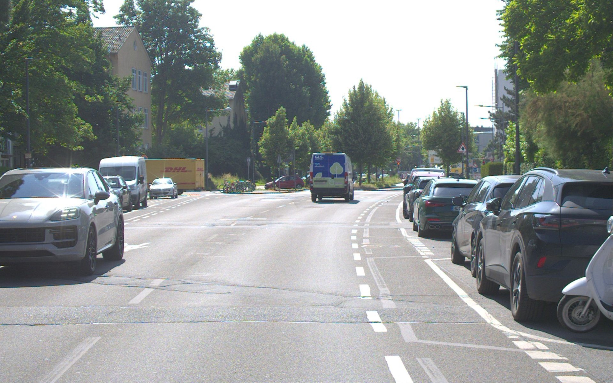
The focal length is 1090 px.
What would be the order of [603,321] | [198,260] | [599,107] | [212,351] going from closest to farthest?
[212,351]
[603,321]
[198,260]
[599,107]

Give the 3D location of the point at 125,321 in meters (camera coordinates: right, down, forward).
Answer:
(-1.87, 1.39, 11.40)

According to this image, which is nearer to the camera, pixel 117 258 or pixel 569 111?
pixel 117 258

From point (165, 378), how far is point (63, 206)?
9.45 m

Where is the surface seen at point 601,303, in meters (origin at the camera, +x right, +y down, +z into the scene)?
(2.71, 1.05, 9.96)

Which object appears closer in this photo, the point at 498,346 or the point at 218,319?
the point at 498,346

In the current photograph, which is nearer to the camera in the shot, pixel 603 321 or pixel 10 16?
pixel 603 321

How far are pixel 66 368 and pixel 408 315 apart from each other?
440cm

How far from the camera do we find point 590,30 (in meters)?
21.2

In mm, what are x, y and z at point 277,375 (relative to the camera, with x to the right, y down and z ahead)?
(-204, 1417, 8294)

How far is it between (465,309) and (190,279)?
4.97 meters

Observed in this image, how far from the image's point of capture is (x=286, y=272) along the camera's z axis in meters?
16.9

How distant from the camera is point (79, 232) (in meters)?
16.9

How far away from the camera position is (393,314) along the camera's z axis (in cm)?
1187

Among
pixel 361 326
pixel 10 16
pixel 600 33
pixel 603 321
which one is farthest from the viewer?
pixel 10 16

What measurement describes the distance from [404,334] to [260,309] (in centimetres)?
250

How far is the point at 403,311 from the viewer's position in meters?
12.2

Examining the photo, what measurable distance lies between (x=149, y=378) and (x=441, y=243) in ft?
53.8

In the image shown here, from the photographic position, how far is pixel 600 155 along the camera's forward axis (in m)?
29.8

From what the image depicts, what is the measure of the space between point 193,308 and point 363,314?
1977 millimetres

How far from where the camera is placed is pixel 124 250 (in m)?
20.2

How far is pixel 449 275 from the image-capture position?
1659 cm

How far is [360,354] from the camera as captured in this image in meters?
9.34
